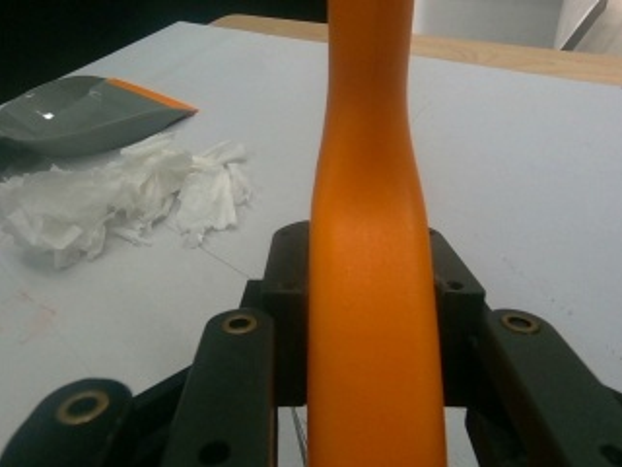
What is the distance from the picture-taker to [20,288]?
277 millimetres

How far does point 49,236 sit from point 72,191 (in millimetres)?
32

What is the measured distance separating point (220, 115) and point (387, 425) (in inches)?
15.18

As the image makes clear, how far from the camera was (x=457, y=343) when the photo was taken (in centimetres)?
7.7

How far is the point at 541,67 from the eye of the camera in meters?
0.409

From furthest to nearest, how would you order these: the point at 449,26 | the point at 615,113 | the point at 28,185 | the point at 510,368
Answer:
the point at 449,26, the point at 615,113, the point at 28,185, the point at 510,368

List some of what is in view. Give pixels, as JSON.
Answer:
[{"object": "orange brush handle", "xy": [370, 195]}]

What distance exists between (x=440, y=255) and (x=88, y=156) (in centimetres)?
39.0

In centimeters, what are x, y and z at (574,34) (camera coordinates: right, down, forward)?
(106.0, -80.2, 167.2)

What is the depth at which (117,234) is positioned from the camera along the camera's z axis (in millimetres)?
301

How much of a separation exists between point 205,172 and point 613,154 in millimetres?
284

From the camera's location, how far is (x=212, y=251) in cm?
27.3

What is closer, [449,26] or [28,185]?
[28,185]

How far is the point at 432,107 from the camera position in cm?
35.6

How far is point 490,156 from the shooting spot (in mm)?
297

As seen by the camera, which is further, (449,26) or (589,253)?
(449,26)

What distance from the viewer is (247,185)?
0.316 metres

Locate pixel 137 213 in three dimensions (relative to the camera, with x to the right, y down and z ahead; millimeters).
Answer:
(-122, -14, 299)
